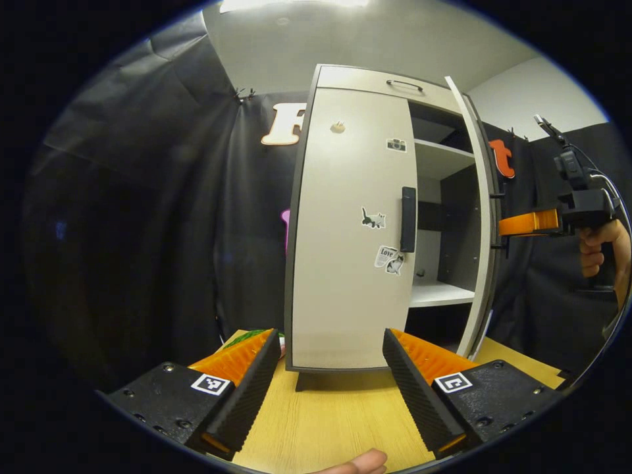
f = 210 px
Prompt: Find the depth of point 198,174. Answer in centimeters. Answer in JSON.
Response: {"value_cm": 69.1}

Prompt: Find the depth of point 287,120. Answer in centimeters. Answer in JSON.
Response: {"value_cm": 84.7}

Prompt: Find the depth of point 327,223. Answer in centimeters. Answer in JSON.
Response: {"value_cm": 40.7}

